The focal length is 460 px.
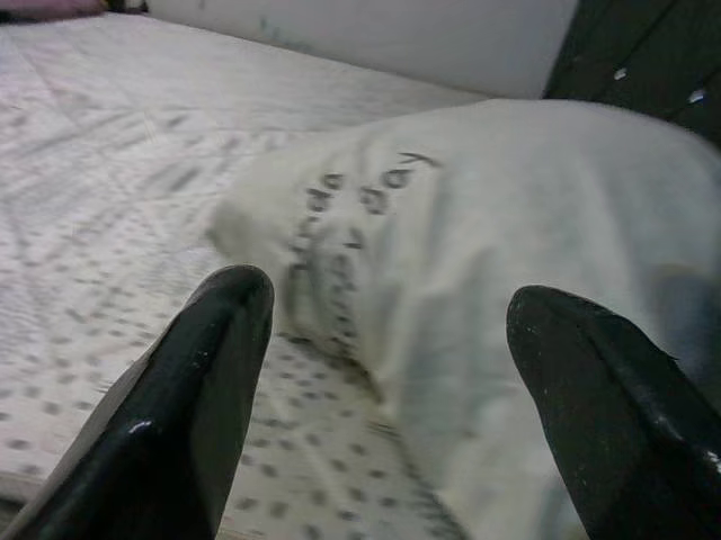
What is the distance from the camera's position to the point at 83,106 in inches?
25.53

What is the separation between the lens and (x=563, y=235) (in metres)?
0.238

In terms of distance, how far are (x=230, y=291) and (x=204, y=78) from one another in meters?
0.945

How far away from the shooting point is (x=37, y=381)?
26.2 cm

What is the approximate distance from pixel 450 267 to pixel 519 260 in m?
0.034

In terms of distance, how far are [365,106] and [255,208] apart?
71.3 cm

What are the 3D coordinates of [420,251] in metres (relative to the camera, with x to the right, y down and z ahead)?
(0.031, -0.009, 0.245)

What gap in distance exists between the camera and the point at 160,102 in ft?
2.368

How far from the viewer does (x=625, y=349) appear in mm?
71

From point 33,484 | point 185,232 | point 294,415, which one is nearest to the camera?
point 33,484

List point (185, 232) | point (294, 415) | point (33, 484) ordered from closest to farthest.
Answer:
1. point (33, 484)
2. point (294, 415)
3. point (185, 232)

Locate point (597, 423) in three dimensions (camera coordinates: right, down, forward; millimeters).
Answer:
(36, 24, 71)

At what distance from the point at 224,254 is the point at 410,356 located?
190 mm

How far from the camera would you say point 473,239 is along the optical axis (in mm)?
240

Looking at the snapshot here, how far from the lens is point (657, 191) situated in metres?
0.292

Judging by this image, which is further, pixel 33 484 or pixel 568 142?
pixel 568 142

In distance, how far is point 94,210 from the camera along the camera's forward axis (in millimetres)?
425

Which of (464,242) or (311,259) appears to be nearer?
(464,242)

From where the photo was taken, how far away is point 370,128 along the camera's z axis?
32.4 cm

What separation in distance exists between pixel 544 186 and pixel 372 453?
185 mm

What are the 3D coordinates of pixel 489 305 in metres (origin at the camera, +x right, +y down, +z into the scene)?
(0.060, 0.018, 0.220)

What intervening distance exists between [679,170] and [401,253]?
0.233 m

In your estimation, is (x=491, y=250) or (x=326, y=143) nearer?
(x=491, y=250)
